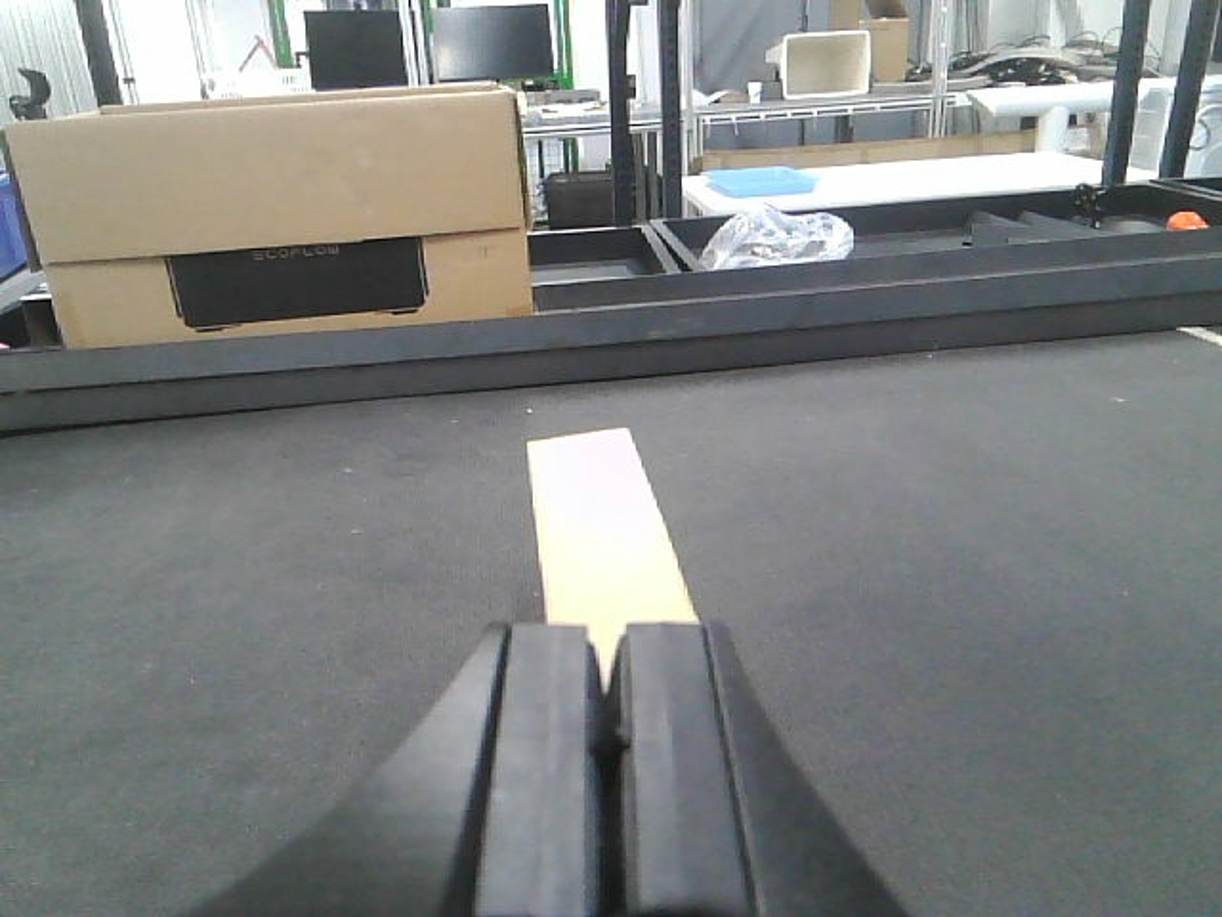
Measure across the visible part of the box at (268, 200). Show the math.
Physical size ≈ 22.2 cm
Edges: (262, 101), (278, 333)
Size in pixels = √((278 - 262)² + (333 - 101)²) = 233 px
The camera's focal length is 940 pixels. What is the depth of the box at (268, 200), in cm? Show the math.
Depth = focal length × physical size / size in pixels = 940 × 22.2 / 233 = 89.6 cm
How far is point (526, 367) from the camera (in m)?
0.976
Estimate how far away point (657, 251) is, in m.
1.573
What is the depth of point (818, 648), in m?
0.548
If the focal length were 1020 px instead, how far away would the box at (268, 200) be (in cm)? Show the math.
Depth = focal length × physical size / size in pixels = 1020 × 22.2 / 233 = 97.2 cm
